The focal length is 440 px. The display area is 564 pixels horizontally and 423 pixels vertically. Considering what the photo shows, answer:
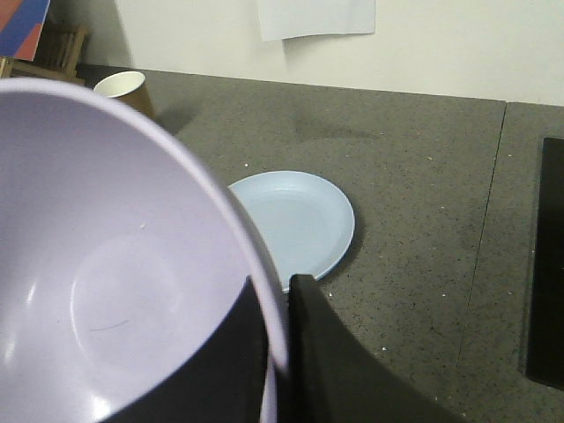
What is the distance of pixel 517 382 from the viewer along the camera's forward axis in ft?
1.383

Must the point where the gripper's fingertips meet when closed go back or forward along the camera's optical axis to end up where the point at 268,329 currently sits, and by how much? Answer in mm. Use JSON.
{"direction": "back", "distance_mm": 31}

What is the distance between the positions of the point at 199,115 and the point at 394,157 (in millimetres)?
412

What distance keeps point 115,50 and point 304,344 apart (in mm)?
1182

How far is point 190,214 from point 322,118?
70.4 cm

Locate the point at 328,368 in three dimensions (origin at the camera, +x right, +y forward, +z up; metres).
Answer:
(0.008, 0.073, -0.029)

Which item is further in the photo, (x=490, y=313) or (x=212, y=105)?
(x=212, y=105)

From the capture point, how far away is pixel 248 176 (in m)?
0.722

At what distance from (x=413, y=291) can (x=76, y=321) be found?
16.80 inches

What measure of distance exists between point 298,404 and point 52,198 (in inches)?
4.40

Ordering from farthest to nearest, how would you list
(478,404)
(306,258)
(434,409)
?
(306,258) > (478,404) > (434,409)

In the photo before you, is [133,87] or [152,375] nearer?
[152,375]

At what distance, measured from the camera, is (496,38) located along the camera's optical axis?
71.6cm

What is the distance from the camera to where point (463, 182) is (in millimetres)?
637

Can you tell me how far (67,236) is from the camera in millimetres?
159

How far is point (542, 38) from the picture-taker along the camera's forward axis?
27.03 inches

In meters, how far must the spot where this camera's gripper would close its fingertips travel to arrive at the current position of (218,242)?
0.030

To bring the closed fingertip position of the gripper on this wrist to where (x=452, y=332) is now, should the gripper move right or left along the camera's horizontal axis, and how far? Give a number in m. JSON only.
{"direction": "right", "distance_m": 0.185}

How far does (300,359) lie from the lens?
3.36 inches

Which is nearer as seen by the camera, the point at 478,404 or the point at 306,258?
the point at 478,404

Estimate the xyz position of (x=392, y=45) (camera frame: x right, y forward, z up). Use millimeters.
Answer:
(205, 796, 275)

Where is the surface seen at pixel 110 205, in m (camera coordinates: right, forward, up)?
(-0.059, 0.153, -0.003)

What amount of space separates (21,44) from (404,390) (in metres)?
1.017

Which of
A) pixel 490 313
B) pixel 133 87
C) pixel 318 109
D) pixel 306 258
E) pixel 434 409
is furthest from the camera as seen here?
pixel 318 109

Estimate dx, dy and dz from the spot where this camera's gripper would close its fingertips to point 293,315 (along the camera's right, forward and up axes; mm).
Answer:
(3, -24, 4)

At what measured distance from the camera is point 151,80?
1.053 meters

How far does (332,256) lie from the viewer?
54.7 centimetres
